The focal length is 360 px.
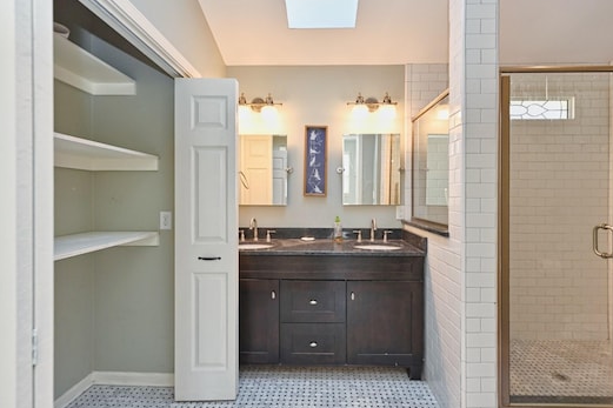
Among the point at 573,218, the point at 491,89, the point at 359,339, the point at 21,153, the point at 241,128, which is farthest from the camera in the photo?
the point at 241,128

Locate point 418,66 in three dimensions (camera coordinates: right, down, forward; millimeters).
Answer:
(939, -1153, 2958)

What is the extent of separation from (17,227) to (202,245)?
4.45 ft

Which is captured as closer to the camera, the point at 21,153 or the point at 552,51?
the point at 21,153

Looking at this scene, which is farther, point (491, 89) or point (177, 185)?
point (177, 185)

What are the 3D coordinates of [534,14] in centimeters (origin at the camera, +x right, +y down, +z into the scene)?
(157, -130, 240)

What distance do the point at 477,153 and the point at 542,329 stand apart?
3.89 ft

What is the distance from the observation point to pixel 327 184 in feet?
10.2

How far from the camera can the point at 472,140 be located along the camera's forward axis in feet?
5.90

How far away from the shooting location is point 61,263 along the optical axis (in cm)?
215

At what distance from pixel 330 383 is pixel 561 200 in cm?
188

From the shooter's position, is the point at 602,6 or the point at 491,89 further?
the point at 602,6

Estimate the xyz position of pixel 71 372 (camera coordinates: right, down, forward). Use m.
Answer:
(-1.45, 1.03, 2.29)

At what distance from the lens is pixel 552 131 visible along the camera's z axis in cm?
214

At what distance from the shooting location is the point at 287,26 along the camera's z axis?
8.81 ft

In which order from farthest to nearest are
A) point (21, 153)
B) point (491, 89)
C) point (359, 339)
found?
point (359, 339), point (491, 89), point (21, 153)

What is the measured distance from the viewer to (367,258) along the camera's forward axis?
2.50 m

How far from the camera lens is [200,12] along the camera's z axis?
8.18 feet

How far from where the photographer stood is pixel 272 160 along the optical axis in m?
3.12

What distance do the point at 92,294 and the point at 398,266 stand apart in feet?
6.76

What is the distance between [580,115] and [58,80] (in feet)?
10.2

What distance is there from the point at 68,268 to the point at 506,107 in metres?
2.66

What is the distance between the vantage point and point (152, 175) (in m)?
2.40
